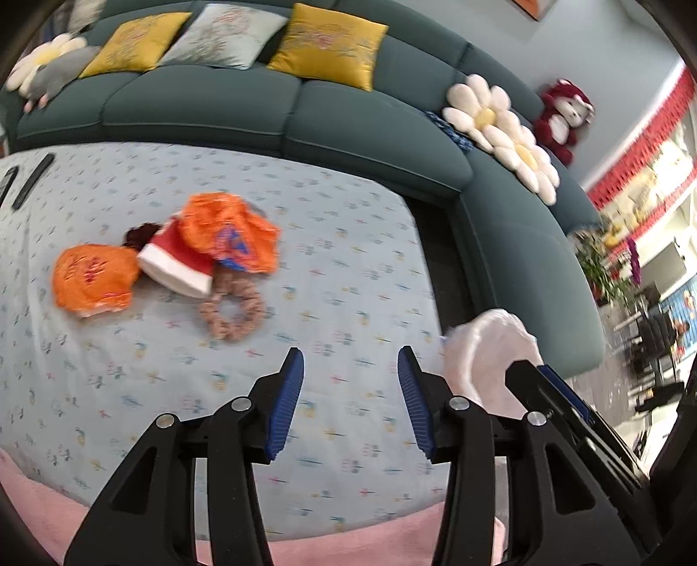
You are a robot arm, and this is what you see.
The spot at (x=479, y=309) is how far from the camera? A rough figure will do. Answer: About 31 inches.
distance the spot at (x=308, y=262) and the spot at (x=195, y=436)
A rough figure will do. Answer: About 12 inches.
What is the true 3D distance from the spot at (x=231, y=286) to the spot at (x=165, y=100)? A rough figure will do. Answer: About 31 inches.
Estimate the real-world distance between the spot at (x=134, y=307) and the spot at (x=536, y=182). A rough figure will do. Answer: About 60 inches.
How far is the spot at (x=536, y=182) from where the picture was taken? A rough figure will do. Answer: About 41 inches.
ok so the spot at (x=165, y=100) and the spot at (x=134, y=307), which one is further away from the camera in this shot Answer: The spot at (x=165, y=100).
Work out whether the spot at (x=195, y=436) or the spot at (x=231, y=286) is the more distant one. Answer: The spot at (x=231, y=286).
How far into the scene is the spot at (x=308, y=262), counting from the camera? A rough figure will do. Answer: About 14 inches.
